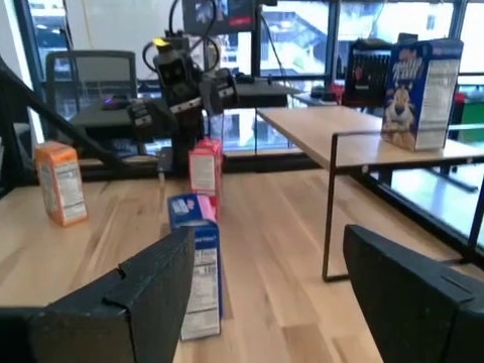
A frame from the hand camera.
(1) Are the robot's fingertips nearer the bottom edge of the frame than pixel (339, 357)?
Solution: no
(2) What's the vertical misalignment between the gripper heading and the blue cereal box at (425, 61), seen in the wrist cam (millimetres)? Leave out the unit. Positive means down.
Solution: -54
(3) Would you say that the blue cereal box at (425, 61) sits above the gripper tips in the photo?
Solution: yes
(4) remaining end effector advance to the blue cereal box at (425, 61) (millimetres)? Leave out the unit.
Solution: 281
